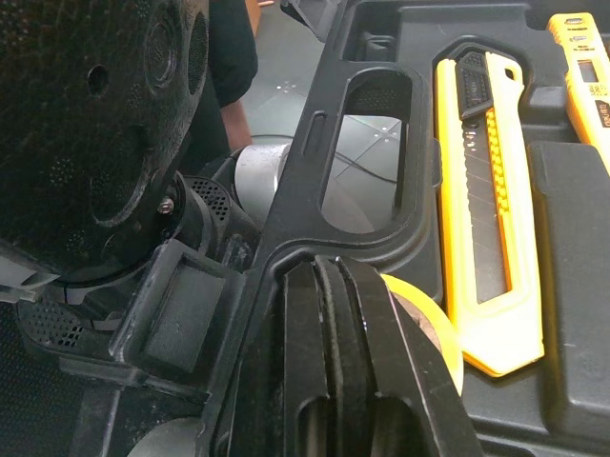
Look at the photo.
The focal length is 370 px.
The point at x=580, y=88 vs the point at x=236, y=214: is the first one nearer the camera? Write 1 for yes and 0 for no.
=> 1
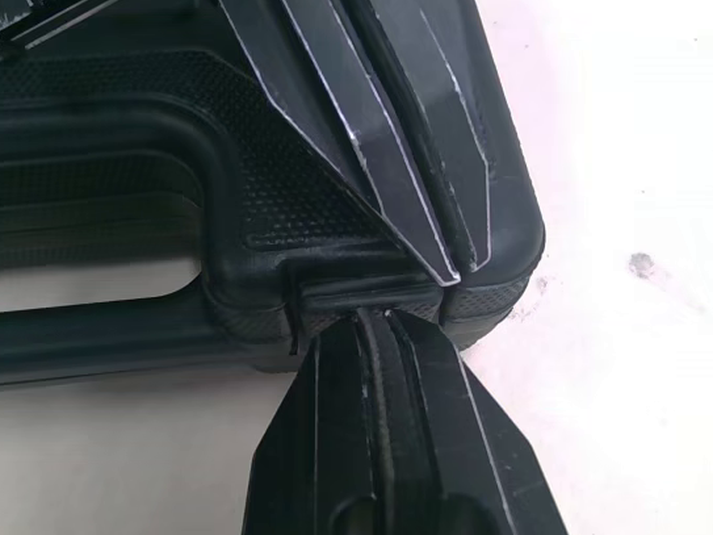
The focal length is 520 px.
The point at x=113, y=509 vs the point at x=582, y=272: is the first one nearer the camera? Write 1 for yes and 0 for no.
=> 1
